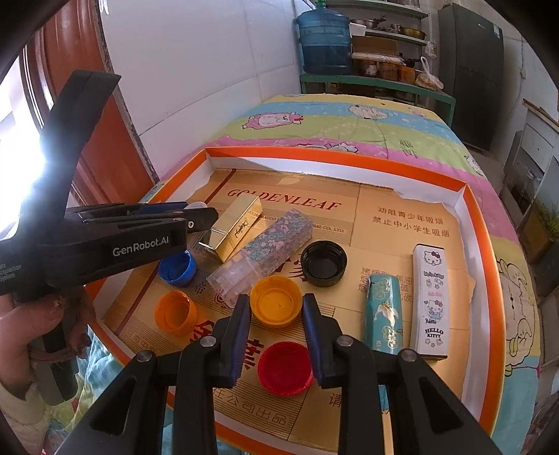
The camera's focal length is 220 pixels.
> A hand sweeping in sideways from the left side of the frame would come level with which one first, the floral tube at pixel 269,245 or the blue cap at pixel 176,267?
the blue cap
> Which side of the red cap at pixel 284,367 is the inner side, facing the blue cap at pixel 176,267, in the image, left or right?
left
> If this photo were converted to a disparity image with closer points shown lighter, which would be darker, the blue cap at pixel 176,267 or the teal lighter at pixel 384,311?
the blue cap
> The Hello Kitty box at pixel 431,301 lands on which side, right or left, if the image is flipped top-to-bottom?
right
